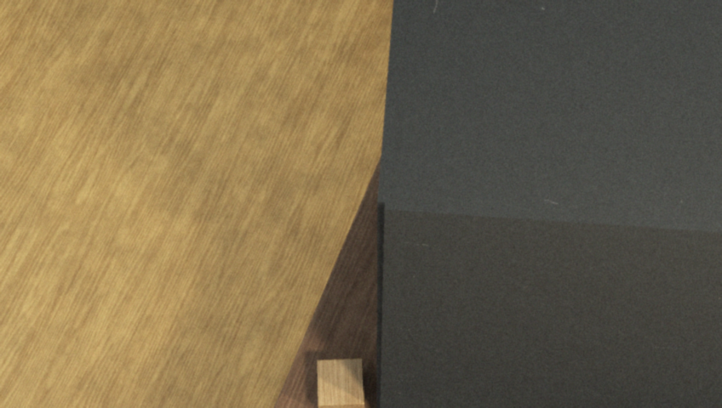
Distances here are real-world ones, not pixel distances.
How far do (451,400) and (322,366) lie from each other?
0.536ft

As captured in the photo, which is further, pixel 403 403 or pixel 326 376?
pixel 326 376

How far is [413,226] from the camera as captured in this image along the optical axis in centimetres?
48.4

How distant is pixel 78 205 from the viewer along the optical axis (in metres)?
1.855

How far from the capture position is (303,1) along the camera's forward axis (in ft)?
6.648

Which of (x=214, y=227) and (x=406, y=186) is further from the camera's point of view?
(x=214, y=227)

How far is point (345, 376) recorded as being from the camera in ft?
3.289

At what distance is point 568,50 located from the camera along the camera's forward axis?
0.498 m

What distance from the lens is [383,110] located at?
1.924m

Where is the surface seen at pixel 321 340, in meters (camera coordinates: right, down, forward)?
(-0.045, 0.154, 1.068)

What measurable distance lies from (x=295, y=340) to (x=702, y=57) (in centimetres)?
132.8

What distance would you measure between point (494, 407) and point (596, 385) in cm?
15.1

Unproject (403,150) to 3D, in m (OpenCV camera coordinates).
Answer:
(0.022, -0.027, 0.478)

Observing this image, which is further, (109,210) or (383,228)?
(109,210)

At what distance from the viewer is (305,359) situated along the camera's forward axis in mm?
1059

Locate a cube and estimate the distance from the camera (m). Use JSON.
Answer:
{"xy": [340, 383], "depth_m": 1.000}

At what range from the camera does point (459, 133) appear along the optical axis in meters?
0.481

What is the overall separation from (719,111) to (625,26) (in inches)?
2.61
